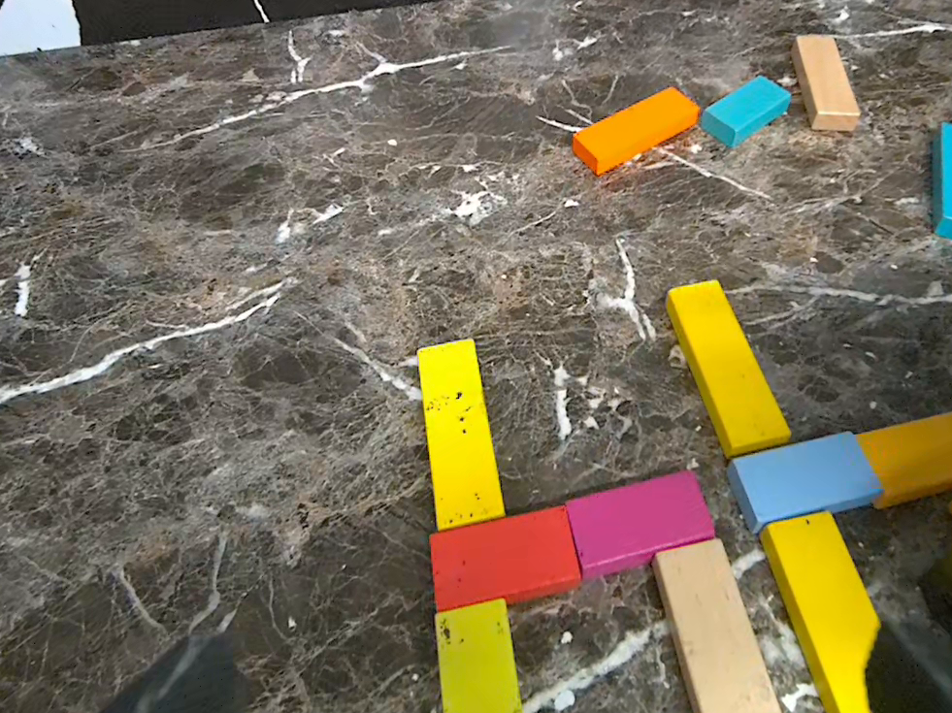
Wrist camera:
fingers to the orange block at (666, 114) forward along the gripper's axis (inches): 15
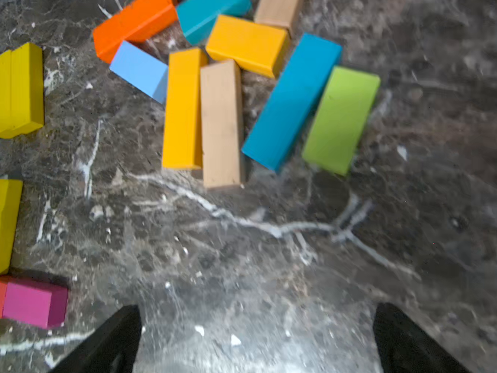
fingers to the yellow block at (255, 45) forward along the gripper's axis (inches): 6
